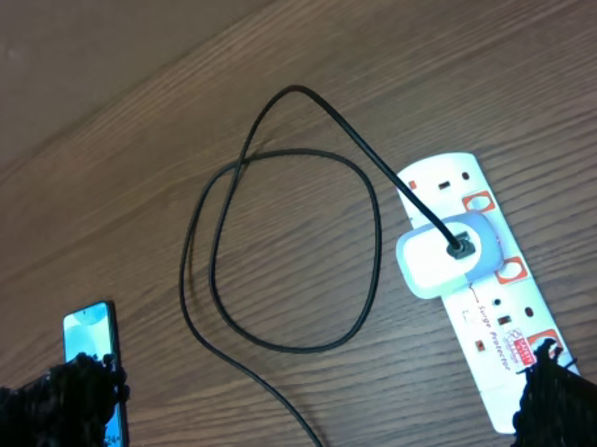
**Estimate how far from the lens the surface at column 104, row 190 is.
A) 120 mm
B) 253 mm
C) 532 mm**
C

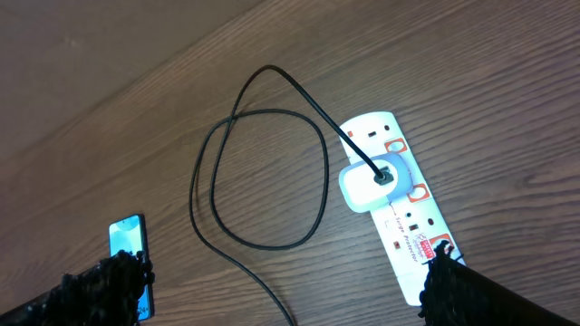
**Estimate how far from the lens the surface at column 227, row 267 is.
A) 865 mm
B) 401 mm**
B

